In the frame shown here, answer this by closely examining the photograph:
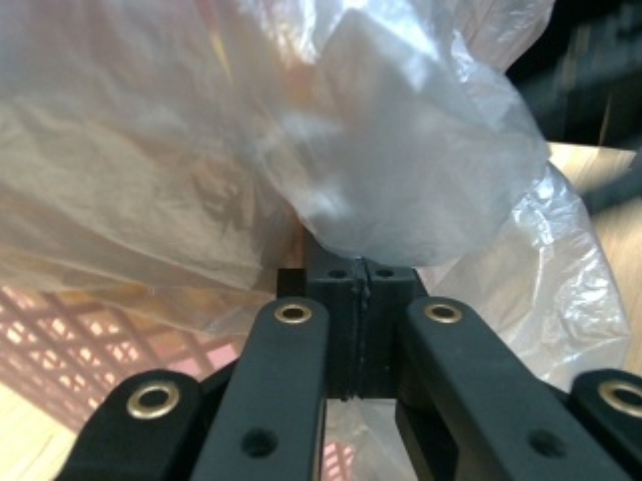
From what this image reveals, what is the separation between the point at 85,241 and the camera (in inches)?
4.35

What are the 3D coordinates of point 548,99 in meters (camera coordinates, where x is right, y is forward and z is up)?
(0.095, 0.184, 0.059)

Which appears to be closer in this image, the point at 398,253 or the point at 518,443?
the point at 518,443

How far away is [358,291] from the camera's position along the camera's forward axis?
3.39 inches

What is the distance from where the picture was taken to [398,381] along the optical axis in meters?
0.085

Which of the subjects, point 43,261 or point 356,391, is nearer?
point 356,391

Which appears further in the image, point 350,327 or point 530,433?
point 350,327

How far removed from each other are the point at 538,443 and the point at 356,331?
0.041 meters

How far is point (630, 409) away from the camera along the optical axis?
0.185ft

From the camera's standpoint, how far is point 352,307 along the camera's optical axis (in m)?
0.085

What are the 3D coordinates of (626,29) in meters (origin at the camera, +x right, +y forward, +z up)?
(0.131, 0.189, 0.091)

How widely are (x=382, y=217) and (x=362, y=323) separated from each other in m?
0.027

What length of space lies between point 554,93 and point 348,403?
0.536ft

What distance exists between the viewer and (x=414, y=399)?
0.078 m

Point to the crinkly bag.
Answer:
(213,141)

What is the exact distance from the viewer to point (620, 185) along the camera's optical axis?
15.5 centimetres

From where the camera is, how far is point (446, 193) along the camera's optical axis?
0.334ft

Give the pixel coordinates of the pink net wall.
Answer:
[33, 341]

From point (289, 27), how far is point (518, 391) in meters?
0.074
